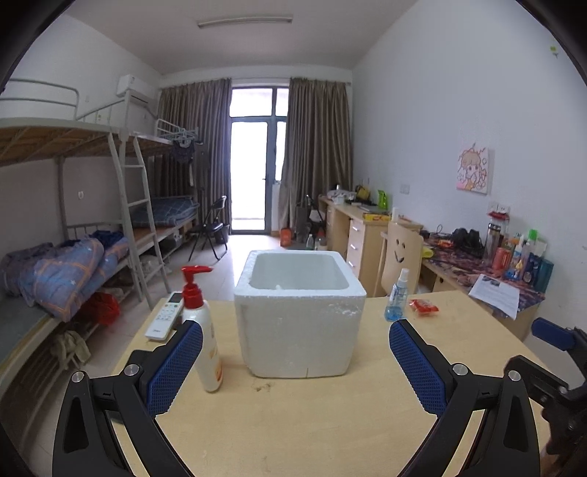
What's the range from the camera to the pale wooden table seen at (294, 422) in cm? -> Approx. 25.5 centimeters.
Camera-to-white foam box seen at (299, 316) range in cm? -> Approx. 28.9 centimeters.
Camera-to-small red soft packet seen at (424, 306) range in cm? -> Approx. 50.2 centimeters.
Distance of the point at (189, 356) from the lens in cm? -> Approx. 9.0 centimeters.
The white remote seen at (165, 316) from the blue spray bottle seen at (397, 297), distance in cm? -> Approx. 52.2 centimeters.
